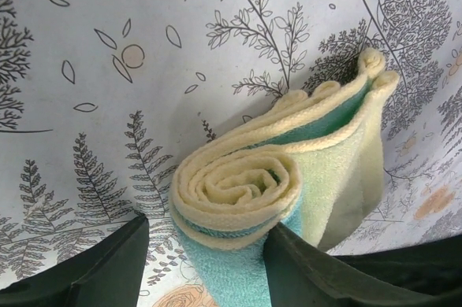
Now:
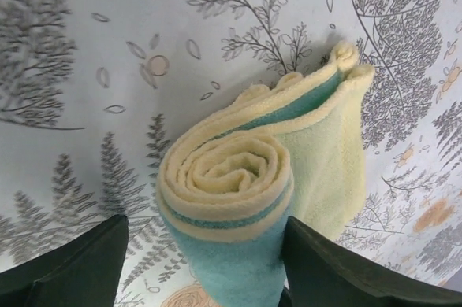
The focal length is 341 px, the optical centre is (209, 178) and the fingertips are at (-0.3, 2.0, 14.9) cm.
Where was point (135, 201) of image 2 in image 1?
[116, 205]
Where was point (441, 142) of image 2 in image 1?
[445, 128]
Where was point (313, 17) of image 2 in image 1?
out of view
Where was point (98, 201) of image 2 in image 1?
[74, 208]
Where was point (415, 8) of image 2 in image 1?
out of view
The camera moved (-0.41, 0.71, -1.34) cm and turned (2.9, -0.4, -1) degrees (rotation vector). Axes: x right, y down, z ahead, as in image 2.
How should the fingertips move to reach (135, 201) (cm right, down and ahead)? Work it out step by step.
In image 1: (116, 205)
Lens distortion: small
Corrected for the turn = (116, 205) rotated by (-2.9, 0.4, 1) degrees = (117, 221)
Disparity in y = 221 - 201 = 20 px
Pixels from centre = 221 - 178 = 43 px
Depth = (focal length × move down - pixels from centre × move ahead) / disparity = (341 × 0.71 - 43 × (-1.34)) / 20 = (242.11 - (-57.62)) / 20 = 299.73 / 20 = 15.0 cm
Right of the camera = (x - centre x) × depth / focal length = (135 - 209) × 15.0 / 341 = -3.3 cm
Down from the camera = (y - centre y) × depth / focal length = (201 - 178) × 15.0 / 341 = 1.0 cm
From the fingertips = (right, down, depth) - fingertips = (-3.3, 1.0, 15.0) - (-0.3, 2.0, 14.9) = (-3.0, -1.0, 0.1) cm
Would the fingertips close on that exact spot? maybe
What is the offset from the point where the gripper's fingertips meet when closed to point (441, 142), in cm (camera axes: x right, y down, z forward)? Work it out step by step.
In image 1: (445, 128)
Lens distortion: small
Corrected for the turn = (445, 128) rotated by (-2.9, 0.4, 1) degrees = (448, 149)
Disparity in x = 448 - 441 = 7 px, too small to triangulate
Estimated depth ≈ 26.7 cm
Right of the camera ≈ 18.4 cm
Down from the camera ≈ -2.9 cm
From the fingertips = (right, down, depth) - fingertips = (18.4, -2.9, 26.7) - (-0.3, 2.0, 14.9) = (18.7, -4.9, 11.8) cm
Would the fingertips close on that exact spot? no
